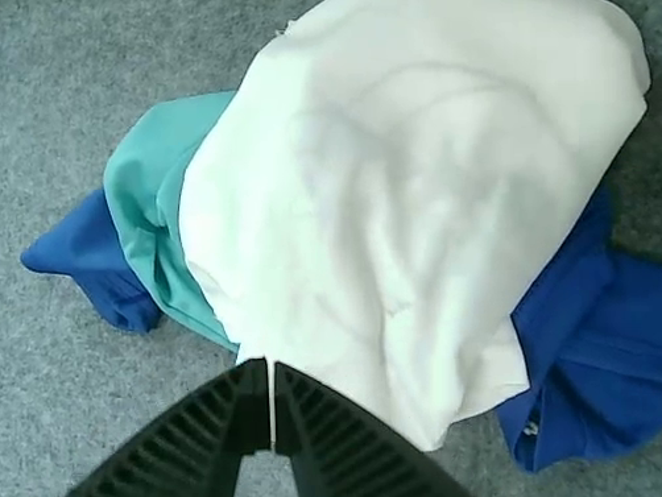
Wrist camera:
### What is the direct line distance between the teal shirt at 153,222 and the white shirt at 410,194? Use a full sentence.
The distance of the teal shirt at 153,222 from the white shirt at 410,194 is about 5.5 inches.

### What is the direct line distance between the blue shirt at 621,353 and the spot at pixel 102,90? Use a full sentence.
The distance of the blue shirt at 621,353 from the spot at pixel 102,90 is about 13.3 inches.

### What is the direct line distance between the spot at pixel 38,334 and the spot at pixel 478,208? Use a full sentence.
The distance of the spot at pixel 38,334 from the spot at pixel 478,208 is about 11.6 inches.

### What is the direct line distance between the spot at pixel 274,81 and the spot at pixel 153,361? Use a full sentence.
The distance of the spot at pixel 274,81 from the spot at pixel 153,361 is about 7.3 inches.

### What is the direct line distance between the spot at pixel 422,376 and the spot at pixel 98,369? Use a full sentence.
The distance of the spot at pixel 422,376 from the spot at pixel 98,369 is about 8.6 inches.

